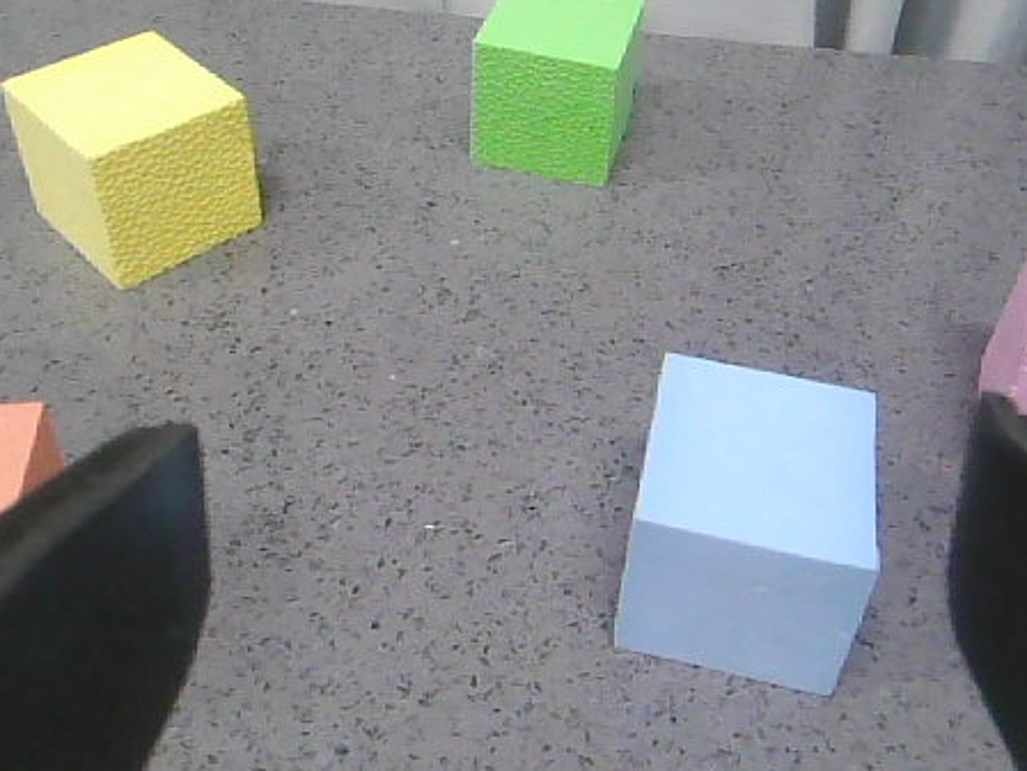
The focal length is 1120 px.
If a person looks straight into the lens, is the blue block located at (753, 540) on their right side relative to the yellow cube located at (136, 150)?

no

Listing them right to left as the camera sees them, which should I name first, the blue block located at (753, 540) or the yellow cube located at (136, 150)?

the blue block

